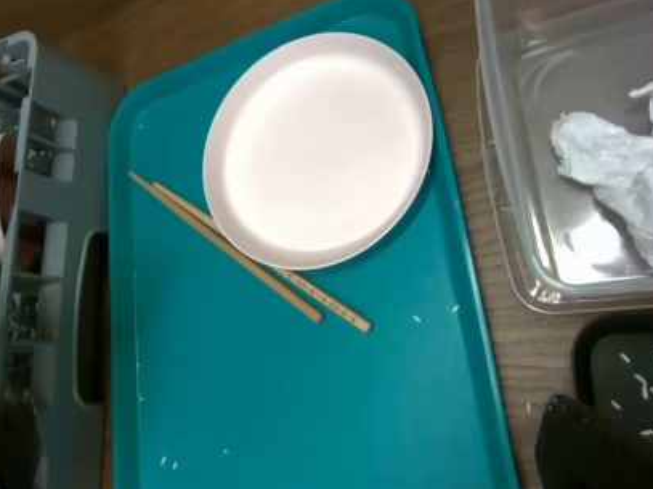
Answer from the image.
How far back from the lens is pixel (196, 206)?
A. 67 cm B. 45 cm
B.

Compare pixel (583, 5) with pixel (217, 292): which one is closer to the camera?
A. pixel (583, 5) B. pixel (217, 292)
A.

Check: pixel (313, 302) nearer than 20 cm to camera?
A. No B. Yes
A.

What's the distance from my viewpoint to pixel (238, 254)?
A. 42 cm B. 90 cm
A.

